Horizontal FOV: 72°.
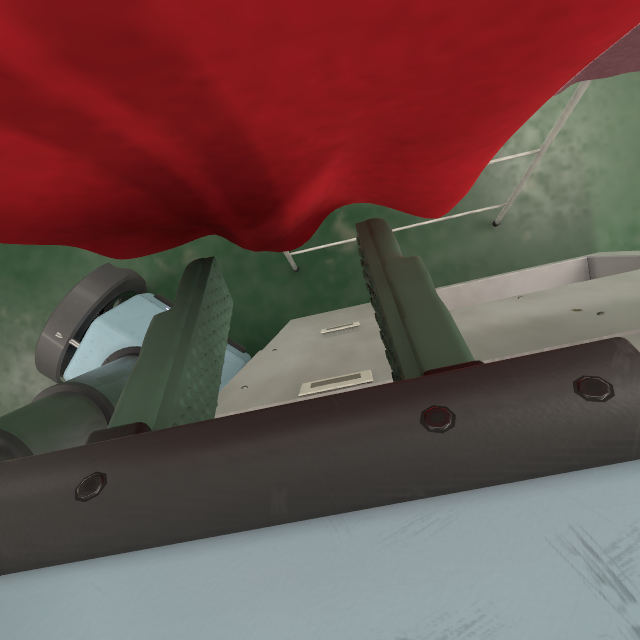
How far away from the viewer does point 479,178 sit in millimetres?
1268

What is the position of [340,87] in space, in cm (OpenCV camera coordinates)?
(0.3, -3.3, 6.3)

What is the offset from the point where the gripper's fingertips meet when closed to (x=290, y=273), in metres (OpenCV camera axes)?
(-0.080, -0.122, 1.182)

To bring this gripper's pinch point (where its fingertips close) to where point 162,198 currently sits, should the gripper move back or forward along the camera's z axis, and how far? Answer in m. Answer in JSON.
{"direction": "back", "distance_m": 0.061}

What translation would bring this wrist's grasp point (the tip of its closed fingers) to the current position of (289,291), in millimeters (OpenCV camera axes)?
(-83, -68, 1190)

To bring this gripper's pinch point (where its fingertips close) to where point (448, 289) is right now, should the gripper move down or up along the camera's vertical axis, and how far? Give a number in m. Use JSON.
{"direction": "up", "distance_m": 0.065}

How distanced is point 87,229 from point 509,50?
8.5 centimetres

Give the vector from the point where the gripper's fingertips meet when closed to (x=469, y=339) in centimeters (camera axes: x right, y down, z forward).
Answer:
(19.5, 4.3, 39.1)

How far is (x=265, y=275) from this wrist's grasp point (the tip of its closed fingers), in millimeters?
1203

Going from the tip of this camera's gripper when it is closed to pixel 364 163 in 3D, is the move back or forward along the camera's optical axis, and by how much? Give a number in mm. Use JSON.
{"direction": "back", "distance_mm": 41}

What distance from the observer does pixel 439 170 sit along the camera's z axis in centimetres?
11.5

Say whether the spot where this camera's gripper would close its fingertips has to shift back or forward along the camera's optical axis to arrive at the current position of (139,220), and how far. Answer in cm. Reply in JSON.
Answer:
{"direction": "back", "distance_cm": 5.2}

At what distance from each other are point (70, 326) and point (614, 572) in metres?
1.156

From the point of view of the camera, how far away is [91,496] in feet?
0.203

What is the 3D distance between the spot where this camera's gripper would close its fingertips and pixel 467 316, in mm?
600

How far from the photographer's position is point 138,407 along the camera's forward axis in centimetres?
9.3

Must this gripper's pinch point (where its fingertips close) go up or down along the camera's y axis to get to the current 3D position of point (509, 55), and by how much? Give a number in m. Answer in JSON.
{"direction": "up", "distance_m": 0.017}

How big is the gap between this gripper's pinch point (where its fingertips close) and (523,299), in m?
0.684

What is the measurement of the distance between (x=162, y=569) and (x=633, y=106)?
62.88 inches

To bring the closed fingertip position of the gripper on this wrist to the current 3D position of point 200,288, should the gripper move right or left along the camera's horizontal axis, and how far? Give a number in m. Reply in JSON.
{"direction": "left", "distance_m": 0.026}
